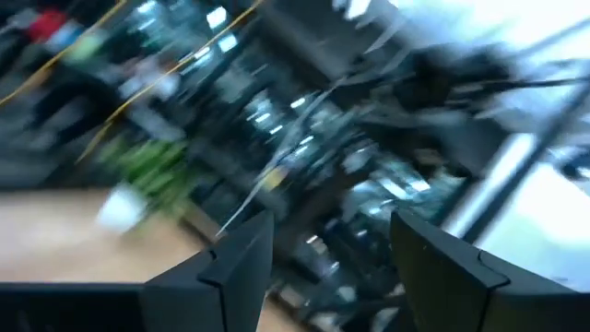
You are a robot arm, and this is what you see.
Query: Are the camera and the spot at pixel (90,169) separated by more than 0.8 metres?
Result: no
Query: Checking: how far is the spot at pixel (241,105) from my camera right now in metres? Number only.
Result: 2.67
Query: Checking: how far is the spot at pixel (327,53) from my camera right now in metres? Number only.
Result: 2.66
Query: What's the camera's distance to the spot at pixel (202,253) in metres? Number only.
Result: 0.07
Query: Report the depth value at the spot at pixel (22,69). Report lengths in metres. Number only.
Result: 2.16
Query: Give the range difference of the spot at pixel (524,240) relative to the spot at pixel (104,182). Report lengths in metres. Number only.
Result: 1.27
